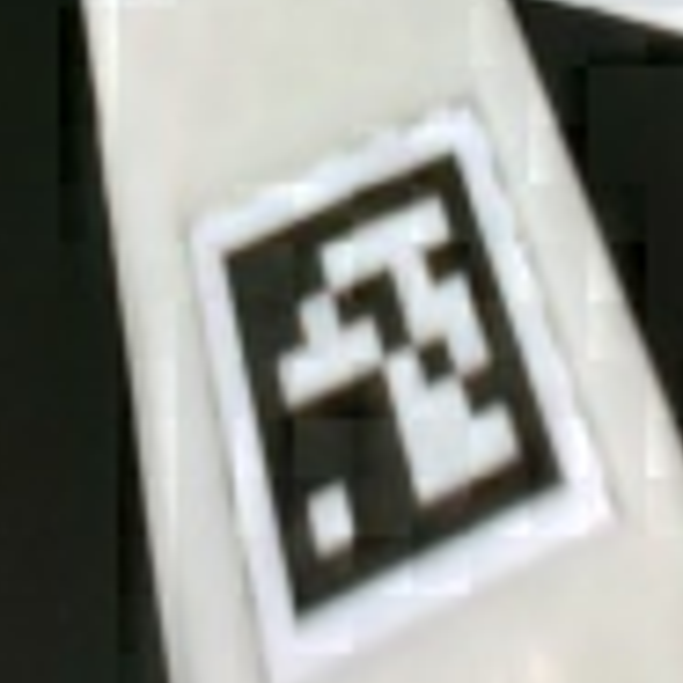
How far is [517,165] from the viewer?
92mm

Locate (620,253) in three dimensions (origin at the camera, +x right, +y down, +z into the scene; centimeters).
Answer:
(3.2, -0.6, 13.4)

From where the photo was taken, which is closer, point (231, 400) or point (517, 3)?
point (231, 400)

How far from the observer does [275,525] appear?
80 millimetres

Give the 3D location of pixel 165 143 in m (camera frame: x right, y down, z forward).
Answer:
(-0.014, -0.009, 0.094)

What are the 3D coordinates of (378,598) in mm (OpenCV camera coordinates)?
(2, 9, 77)

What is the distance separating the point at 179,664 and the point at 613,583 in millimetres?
29

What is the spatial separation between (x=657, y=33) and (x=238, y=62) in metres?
0.07

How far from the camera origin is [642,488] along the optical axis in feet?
0.26

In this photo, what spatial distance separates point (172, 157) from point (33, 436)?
40mm

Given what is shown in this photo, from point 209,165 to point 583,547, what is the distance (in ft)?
0.11

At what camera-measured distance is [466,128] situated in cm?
9.4

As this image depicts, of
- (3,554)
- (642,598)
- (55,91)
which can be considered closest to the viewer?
(642,598)

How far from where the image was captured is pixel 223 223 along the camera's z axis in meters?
0.09

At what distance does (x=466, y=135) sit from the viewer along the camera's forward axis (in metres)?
0.09

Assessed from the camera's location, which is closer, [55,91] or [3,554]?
[3,554]

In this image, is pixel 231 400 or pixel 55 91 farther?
pixel 55 91

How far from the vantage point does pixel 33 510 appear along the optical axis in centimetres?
12.2

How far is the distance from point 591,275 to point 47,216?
7.4 centimetres

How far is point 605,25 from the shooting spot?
0.15 meters

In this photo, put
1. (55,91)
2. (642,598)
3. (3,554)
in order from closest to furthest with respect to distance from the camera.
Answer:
1. (642,598)
2. (3,554)
3. (55,91)

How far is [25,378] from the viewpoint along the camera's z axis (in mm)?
128

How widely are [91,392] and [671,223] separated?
0.07 meters
